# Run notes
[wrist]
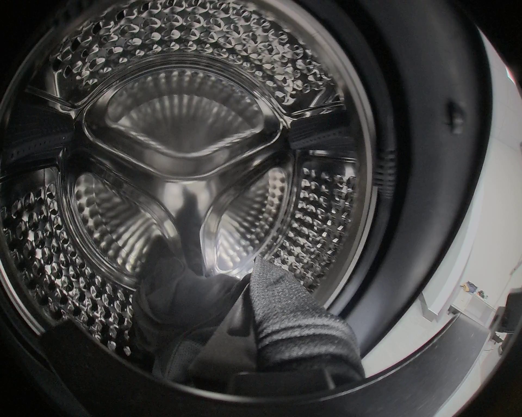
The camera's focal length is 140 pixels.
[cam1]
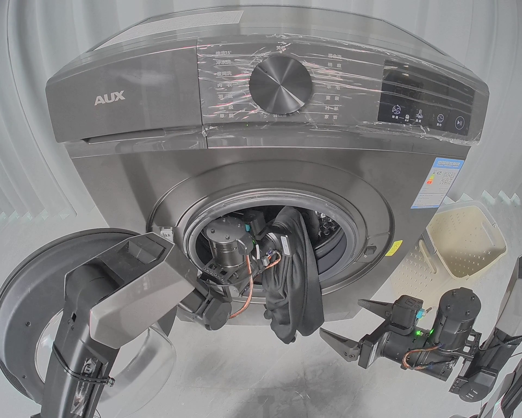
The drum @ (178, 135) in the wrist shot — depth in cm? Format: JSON {"answer_cm": 18.5}
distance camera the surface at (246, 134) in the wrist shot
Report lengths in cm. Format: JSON {"answer_cm": 24.1}
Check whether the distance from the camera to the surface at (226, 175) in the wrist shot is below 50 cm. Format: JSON {"answer": true}
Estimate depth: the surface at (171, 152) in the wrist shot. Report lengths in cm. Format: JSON {"answer_cm": 18.4}
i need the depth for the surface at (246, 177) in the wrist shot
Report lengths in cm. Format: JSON {"answer_cm": 25.8}
